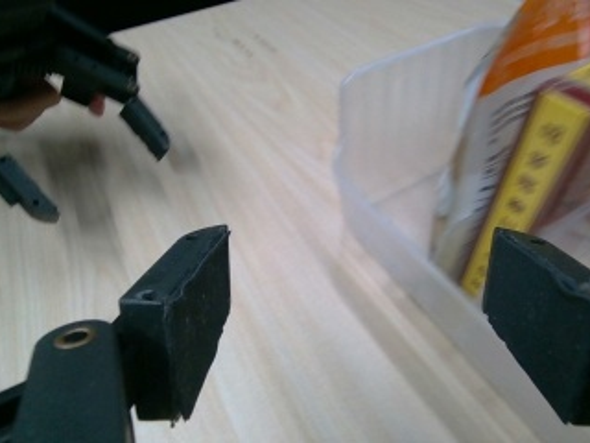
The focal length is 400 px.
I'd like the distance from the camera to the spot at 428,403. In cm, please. Roughly 18.1 cm.
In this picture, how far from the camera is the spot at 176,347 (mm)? I'd say 68 mm.
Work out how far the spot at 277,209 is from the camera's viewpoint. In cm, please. That's 27.3 cm.
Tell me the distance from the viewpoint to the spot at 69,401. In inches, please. Estimated at 2.0 in.
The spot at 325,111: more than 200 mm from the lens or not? yes
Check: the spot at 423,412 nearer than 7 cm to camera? no
